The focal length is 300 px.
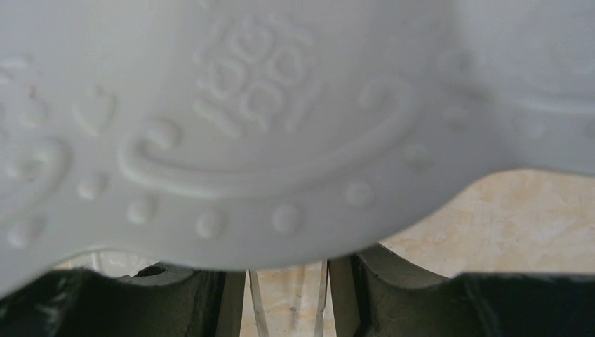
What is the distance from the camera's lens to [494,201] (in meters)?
0.179

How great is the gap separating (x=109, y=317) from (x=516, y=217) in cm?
21.1

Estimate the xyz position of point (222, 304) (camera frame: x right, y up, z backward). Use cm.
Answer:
(-1.9, -3.4, -7.6)

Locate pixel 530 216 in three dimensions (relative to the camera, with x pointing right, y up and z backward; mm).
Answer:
(139, -28, -180)

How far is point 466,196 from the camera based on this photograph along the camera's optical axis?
17.8 centimetres

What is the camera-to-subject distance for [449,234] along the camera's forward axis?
0.181 metres

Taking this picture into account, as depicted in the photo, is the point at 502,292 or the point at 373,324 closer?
the point at 502,292

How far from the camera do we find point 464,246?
18.2 cm

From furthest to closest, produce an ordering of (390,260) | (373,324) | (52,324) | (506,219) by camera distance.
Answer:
(506,219) > (390,260) > (373,324) > (52,324)

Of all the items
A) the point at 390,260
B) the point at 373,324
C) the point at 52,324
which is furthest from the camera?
the point at 390,260

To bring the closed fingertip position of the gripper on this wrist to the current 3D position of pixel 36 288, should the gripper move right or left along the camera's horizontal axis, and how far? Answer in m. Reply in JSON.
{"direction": "left", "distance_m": 0.025}

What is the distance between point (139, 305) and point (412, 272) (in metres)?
0.060

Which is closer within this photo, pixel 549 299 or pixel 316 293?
pixel 549 299

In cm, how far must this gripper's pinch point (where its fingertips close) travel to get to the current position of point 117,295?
11.4

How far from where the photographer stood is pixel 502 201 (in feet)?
0.586

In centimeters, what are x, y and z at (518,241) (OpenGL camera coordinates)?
(13.4, -4.3, -18.2)

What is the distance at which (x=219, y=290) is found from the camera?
0.240 ft

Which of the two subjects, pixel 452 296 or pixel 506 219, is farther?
pixel 506 219

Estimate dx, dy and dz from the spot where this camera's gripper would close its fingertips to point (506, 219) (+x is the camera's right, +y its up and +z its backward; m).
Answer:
(0.129, -0.009, -0.031)

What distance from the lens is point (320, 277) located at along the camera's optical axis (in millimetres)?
185

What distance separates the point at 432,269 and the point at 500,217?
2.00 inches

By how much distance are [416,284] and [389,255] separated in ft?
0.087

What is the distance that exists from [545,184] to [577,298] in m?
0.185

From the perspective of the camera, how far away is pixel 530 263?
18.4 cm

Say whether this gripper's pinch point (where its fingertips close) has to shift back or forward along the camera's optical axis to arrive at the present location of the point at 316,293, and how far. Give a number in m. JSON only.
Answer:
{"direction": "forward", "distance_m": 0.037}

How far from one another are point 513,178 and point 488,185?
0.016m

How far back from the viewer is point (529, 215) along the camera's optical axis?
0.590 ft
